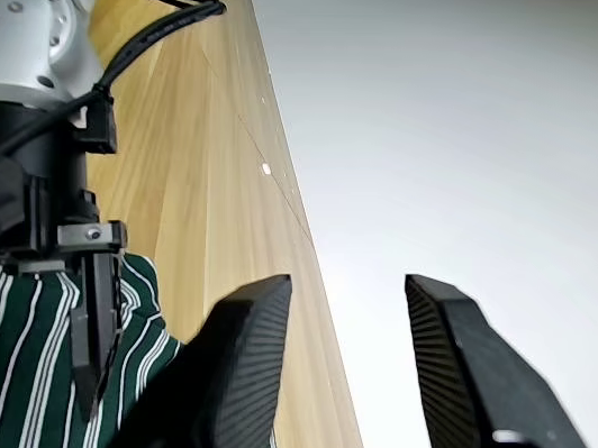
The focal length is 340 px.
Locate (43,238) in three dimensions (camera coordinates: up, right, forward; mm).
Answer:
(-7, -117, 164)

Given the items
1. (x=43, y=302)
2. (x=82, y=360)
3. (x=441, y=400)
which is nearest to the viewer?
(x=441, y=400)

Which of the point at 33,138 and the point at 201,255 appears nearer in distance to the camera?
the point at 33,138

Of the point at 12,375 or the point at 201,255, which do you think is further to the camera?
the point at 201,255

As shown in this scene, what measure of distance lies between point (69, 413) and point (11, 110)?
175 mm

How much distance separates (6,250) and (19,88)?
76 millimetres

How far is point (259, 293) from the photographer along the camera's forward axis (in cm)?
7.8

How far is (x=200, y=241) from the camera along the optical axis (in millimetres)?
415

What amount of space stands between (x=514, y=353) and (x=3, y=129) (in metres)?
0.22

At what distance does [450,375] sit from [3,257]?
195 mm

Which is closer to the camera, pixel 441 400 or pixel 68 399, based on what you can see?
pixel 441 400

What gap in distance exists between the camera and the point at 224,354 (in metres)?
0.06

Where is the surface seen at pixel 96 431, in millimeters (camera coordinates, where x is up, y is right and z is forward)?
(-135, -132, 216)

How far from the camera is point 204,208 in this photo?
453mm

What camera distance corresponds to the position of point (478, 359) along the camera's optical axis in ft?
0.19

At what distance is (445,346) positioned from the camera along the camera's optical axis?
0.06 metres

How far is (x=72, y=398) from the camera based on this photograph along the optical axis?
0.21 metres

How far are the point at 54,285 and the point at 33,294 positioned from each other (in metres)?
0.01

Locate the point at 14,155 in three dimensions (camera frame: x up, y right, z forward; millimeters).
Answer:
(31, -131, 169)

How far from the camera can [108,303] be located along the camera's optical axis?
17.0 cm

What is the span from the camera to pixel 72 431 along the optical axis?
205 mm

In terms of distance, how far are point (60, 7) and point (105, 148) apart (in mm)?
69

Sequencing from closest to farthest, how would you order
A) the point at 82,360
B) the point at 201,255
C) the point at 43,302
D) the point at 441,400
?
the point at 441,400 → the point at 82,360 → the point at 43,302 → the point at 201,255
